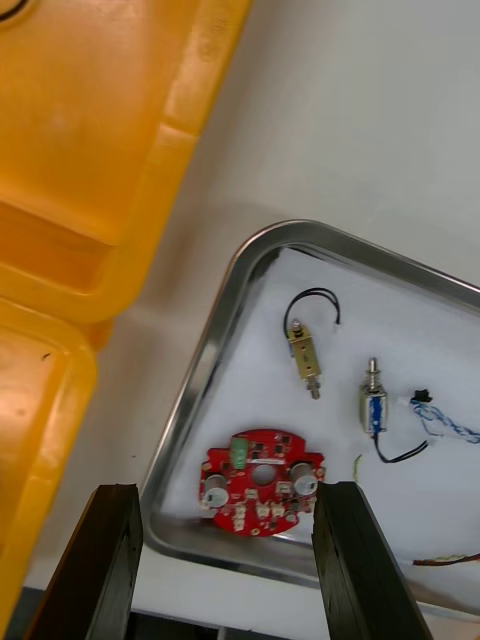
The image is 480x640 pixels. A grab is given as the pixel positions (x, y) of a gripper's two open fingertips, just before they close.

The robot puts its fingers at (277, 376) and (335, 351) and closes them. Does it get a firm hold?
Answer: Yes

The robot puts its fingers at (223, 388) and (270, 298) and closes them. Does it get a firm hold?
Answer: No

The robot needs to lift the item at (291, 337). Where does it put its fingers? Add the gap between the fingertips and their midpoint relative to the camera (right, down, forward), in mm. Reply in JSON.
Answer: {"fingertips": [[279, 370], [330, 351]], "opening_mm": 35, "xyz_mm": [48, 33, 255]}

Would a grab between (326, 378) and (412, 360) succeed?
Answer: No

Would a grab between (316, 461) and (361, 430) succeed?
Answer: No

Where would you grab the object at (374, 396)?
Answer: [[344, 404], [398, 395]]

